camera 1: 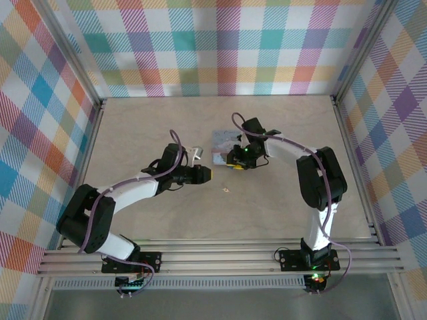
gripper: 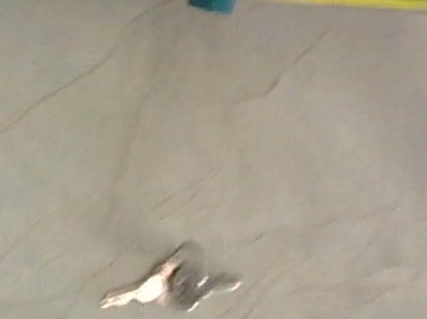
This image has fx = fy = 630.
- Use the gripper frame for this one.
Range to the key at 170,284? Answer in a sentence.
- Along the camera's viewing axis, the key at 170,284 is 8.0in out.
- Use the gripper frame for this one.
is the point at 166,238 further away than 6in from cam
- yes
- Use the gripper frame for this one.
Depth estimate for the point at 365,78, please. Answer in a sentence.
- The point at 365,78 sits 11.2in from the camera.
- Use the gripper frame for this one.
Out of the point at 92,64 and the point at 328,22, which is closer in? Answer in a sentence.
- Comparing the point at 92,64 with the point at 328,22, the nearer to the camera is the point at 92,64.
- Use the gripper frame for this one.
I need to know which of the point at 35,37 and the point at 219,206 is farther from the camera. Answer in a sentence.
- Between the point at 219,206 and the point at 35,37, the one that lies farther from the camera is the point at 219,206.
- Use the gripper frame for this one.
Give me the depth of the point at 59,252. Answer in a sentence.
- The estimated depth of the point at 59,252 from the camera is 7.1in.
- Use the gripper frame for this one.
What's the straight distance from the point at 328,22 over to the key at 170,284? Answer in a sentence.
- The direct distance between the point at 328,22 and the key at 170,284 works out to 5.5in.
